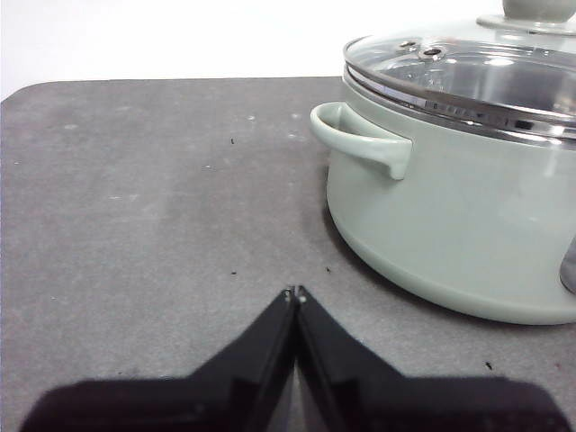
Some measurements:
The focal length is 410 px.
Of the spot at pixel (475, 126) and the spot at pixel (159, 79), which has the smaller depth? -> The spot at pixel (475, 126)
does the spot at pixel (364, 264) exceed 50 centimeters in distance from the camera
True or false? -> False
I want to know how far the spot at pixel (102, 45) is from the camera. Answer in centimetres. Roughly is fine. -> 68 centimeters
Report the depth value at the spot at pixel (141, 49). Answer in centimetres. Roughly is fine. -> 69 centimeters
